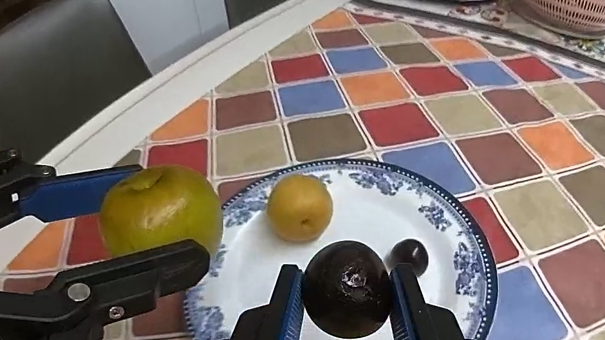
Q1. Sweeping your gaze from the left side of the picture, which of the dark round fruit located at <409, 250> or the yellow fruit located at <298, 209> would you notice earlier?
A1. The yellow fruit

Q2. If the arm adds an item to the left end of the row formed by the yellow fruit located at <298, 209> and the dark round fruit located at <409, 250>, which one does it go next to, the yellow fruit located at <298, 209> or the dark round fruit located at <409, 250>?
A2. The yellow fruit

